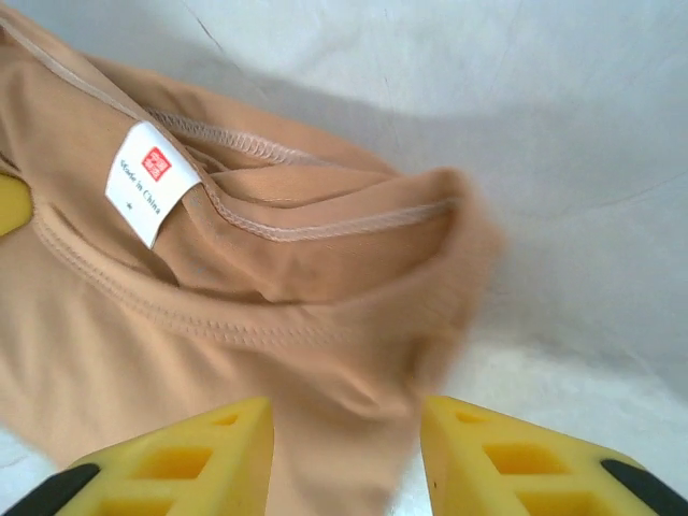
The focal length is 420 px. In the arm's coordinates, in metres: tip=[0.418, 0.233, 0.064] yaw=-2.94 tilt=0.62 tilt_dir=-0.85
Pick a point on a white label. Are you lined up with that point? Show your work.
White label: at (152, 176)
Going straight down, the gripper lands at: (390, 380)
Error right in the picture ≈ -0.070 m
Error up in the picture ≈ 0.065 m
Picture right, in the arm's axes = (cos(yaw), sin(yaw)) = (cos(-2.94), sin(-2.94)) = (-0.980, -0.200)
Picture up, in the arm's axes = (-sin(yaw), cos(yaw)) = (0.200, -0.980)
Move = error right × picture right + error up × picture up = -0.070 × (-0.980, -0.200) + 0.065 × (0.200, -0.980) = (0.082, -0.050) m
New position = tip + move = (0.418, 0.233) + (0.082, -0.050) = (0.500, 0.183) m
Length of the move = √(0.082² + (-0.050)²) = 0.096 m
Lined up (within 0.02 m)? 0.096 ≥ 0.02, so no
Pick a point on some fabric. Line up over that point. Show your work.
Fabric: at (314, 278)
Going straight down, the gripper lands at: (390, 380)
Error right in the picture ≈ -0.022 m
Error up in the picture ≈ 0.032 m
Picture right, in the arm's axes = (cos(yaw), sin(yaw)) = (cos(-2.94), sin(-2.94)) = (-0.980, -0.200)
Picture up, in the arm's axes = (-sin(yaw), cos(yaw)) = (0.200, -0.980)
Move = error right × picture right + error up × picture up = -0.022 × (-0.980, -0.200) + 0.032 × (0.200, -0.980) = (0.028, -0.027) m
New position = tip + move = (0.418, 0.233) + (0.028, -0.027) = (0.446, 0.206) m
Length of the move = √(0.028² + (-0.027)²) = 0.039 m
Lined up already (within 0.02 m)? 0.039 ≥ 0.02, so no
